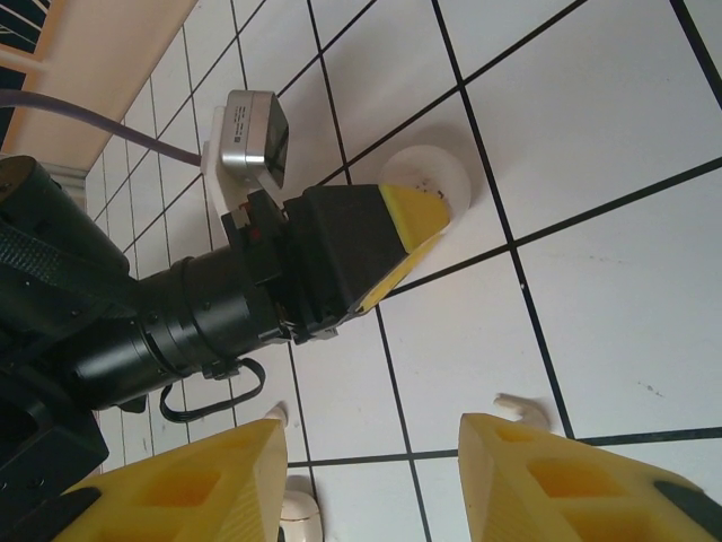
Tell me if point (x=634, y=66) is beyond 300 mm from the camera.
no
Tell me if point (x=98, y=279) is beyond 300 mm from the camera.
no
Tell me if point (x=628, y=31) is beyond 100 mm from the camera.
yes
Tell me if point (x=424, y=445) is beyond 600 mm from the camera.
no
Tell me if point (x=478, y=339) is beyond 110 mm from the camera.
yes
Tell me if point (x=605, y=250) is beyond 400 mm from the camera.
no
